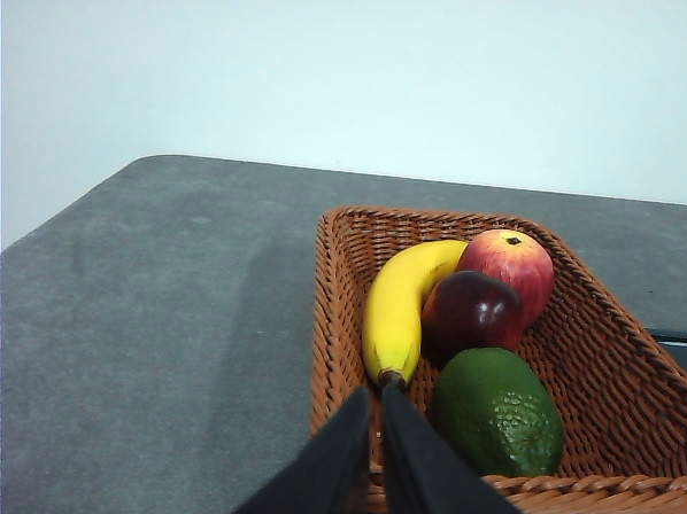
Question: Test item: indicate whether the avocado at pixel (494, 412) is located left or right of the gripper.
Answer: right

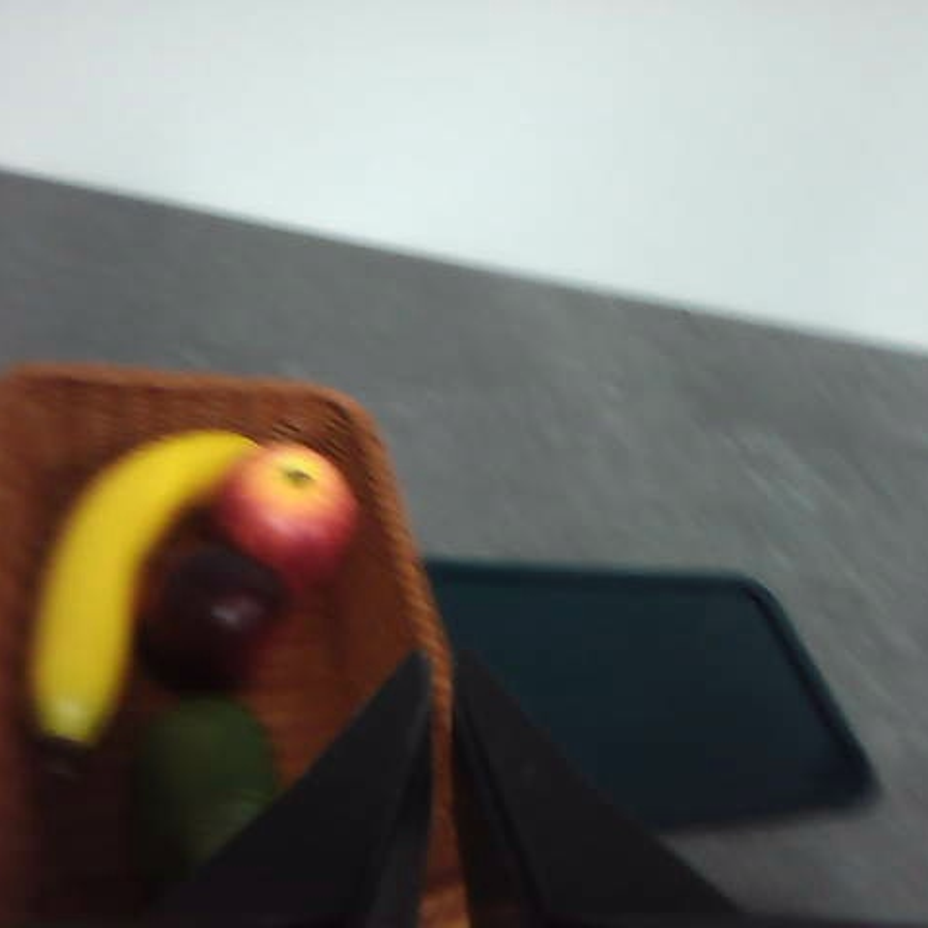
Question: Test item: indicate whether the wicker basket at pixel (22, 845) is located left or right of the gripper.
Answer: left

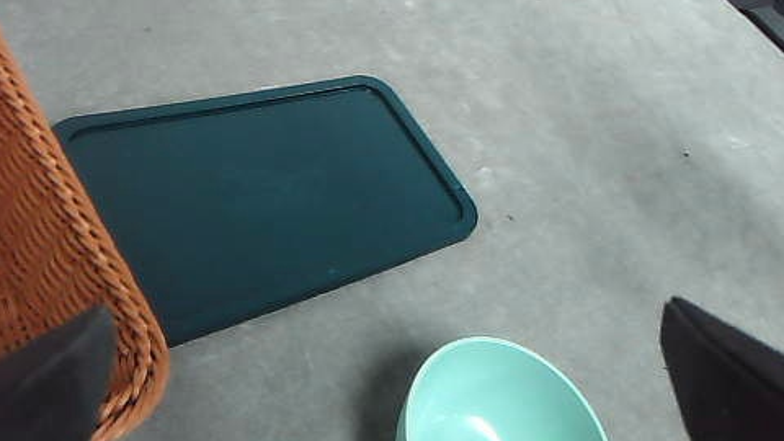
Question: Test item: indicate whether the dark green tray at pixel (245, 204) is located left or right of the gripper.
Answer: left

